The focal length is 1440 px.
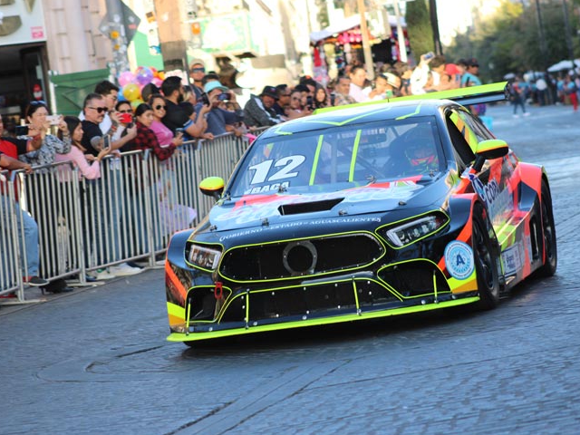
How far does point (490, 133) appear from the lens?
1138 cm

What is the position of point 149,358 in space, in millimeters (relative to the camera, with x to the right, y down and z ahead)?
(-890, 890, 9083)

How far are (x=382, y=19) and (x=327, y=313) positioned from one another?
3327 centimetres

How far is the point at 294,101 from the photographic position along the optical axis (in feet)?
73.9

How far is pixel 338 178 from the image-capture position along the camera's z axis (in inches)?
381

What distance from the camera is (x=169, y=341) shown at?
9370 mm

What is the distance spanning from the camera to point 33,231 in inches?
534

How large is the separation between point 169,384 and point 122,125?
28.3ft

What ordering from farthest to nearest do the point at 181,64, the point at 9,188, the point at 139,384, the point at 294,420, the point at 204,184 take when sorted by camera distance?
the point at 181,64 → the point at 9,188 → the point at 204,184 → the point at 139,384 → the point at 294,420

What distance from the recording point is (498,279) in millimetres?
9224

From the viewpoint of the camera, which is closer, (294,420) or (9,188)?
(294,420)

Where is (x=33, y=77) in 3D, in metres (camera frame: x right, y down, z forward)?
(-5.22, -2.85, 29.24)

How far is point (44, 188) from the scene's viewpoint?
45.8 ft

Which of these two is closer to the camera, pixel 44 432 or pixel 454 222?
pixel 44 432

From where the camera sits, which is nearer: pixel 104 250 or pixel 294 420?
pixel 294 420

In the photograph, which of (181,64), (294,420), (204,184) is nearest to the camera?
(294,420)

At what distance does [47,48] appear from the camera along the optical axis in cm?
2911

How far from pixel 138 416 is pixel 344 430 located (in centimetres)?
136

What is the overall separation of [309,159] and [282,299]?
1.64 metres

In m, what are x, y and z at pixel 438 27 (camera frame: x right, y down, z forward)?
(4.03, -5.16, 38.91)

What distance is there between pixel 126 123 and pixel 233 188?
668cm

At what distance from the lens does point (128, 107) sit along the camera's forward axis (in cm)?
1671

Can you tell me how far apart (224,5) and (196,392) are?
46.2m
